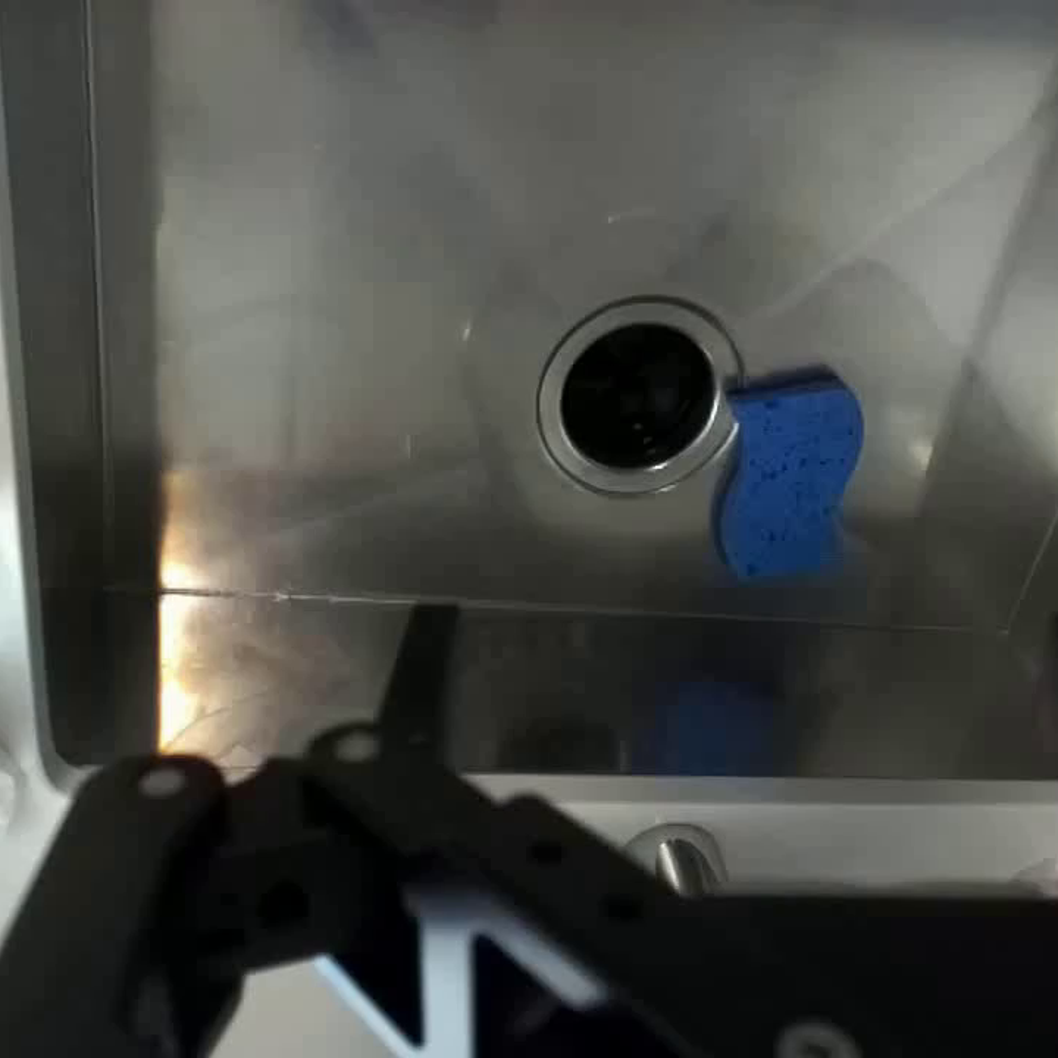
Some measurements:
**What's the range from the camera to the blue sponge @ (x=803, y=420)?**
approx. 55.8 cm

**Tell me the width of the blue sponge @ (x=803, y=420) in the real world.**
approx. 6.3 cm

